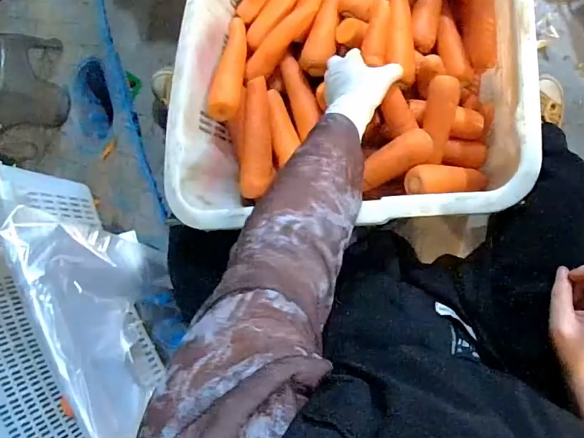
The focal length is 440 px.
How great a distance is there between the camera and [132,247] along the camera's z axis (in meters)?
0.754

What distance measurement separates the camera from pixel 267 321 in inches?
11.29

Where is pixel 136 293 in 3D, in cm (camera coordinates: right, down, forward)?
(-28.5, 12.4, 74.9)

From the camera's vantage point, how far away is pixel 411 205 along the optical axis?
0.470 m

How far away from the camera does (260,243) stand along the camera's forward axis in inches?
14.96

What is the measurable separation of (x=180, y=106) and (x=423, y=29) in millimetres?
390

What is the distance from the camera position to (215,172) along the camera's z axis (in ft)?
2.156

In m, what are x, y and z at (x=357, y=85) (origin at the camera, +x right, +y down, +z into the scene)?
(0.077, -0.170, 0.544)

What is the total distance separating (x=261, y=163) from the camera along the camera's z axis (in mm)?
667

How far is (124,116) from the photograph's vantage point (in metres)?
0.876

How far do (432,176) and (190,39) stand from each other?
38.9cm

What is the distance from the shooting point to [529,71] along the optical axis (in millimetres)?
434

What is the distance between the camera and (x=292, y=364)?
227mm

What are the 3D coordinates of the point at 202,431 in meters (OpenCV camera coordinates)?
(-0.048, 0.096, 0.188)
